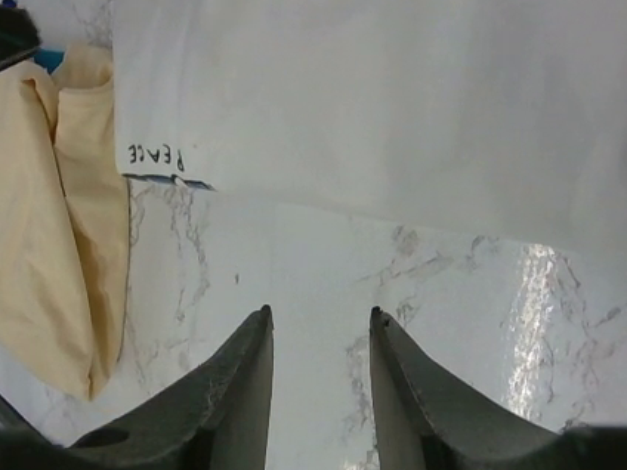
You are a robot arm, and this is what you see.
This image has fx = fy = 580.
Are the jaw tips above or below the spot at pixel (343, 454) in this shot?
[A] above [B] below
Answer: [A] above
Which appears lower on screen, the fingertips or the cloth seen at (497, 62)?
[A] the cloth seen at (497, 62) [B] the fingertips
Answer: [B] the fingertips
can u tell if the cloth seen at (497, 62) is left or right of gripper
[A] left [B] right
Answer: [B] right
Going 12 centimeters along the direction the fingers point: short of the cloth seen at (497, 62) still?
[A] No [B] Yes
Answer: [A] No
